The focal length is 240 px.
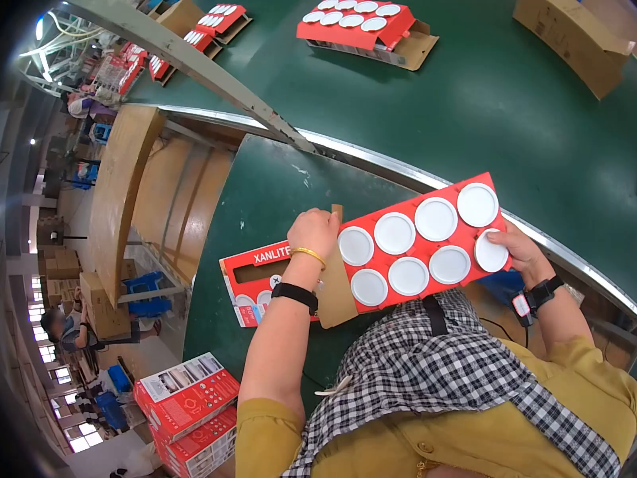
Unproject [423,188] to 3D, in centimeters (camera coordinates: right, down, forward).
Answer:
(22.9, -11.2, 49.6)

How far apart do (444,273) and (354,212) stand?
9.63 inches

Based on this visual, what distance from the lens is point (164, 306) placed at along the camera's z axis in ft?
6.265

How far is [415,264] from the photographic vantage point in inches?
15.69

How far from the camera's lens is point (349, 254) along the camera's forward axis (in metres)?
0.451

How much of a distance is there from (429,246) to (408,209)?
0.241 feet

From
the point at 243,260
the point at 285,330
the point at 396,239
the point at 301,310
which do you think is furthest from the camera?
the point at 243,260

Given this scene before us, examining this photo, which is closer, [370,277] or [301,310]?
[301,310]

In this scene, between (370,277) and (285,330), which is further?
(370,277)

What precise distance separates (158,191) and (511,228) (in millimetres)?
2663

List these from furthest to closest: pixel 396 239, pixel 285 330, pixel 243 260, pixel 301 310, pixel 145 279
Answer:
pixel 145 279 → pixel 243 260 → pixel 396 239 → pixel 301 310 → pixel 285 330

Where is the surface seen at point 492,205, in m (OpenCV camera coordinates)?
(0.282, -0.056, 0.322)

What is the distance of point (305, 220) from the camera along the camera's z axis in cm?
40.3

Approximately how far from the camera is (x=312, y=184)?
0.578 metres

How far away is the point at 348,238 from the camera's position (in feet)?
1.472

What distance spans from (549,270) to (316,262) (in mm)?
402

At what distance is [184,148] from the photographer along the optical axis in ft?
5.819

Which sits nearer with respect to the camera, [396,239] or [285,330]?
[285,330]

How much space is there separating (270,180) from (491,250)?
54.1cm

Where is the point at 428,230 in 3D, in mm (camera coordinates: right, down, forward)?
(182, -14, 380)

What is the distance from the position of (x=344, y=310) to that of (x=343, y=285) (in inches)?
1.90

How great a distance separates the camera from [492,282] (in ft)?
2.687

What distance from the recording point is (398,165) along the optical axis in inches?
20.77
